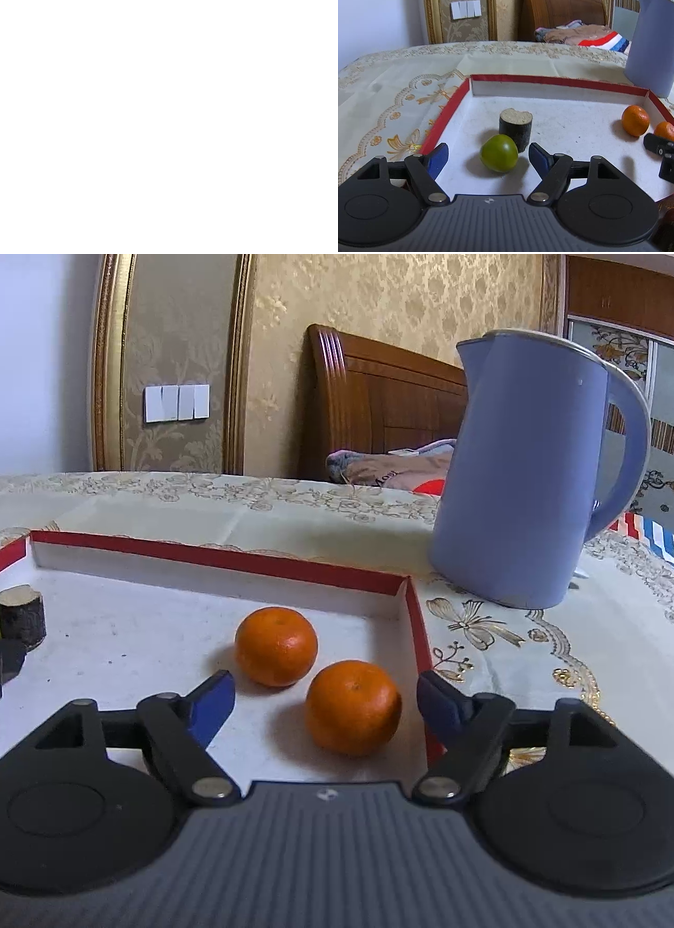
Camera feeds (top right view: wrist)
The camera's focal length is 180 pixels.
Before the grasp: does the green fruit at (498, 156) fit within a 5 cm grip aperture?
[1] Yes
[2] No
1
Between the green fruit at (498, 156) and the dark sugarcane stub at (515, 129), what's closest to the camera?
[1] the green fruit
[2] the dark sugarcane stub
1
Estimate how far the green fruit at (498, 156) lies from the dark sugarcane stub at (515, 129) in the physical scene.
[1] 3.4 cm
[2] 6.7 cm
1
